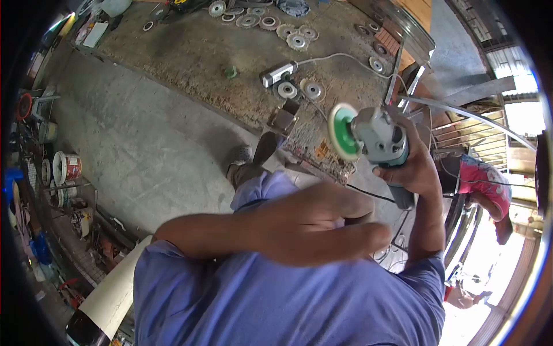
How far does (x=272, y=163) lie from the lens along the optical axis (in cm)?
130.2

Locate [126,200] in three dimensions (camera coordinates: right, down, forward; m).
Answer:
(-1.270, 0.203, 1.039)

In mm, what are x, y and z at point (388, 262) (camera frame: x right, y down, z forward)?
(1356, 1078, 1726)

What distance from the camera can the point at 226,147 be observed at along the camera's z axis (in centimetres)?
120.7

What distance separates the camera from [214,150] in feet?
3.941

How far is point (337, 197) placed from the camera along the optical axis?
134mm

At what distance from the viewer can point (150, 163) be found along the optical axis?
1100 mm

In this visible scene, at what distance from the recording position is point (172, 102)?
1079 mm

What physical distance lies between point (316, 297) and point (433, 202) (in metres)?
0.242

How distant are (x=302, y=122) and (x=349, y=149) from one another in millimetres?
288

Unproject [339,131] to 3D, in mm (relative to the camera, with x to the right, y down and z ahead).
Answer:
(94, -72, 268)

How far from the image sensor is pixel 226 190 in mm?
1264

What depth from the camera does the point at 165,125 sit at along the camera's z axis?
108.9 centimetres

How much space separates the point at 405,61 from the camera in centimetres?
104.7

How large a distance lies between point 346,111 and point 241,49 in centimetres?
43.9
